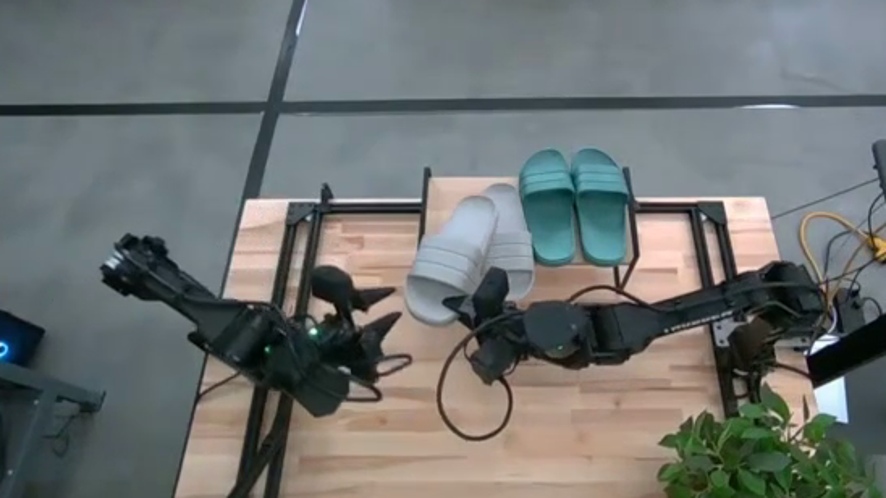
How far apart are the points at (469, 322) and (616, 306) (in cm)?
21.0
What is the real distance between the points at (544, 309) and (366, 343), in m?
0.231
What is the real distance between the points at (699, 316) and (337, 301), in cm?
46.6
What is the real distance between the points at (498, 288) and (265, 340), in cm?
29.4
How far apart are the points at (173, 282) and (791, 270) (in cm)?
79.7
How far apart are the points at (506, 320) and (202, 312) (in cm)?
38.1
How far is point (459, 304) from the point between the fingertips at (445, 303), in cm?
3.4
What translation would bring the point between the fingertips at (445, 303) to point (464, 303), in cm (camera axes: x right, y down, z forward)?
3.0, -0.1, -2.5
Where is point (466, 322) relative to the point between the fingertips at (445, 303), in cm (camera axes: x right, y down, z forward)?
3.2, 2.8, -1.3
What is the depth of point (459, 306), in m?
0.736
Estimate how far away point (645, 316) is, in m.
0.669
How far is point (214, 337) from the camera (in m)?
0.607
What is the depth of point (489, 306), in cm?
65.8
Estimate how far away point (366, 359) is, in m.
0.662
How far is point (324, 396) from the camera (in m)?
0.606
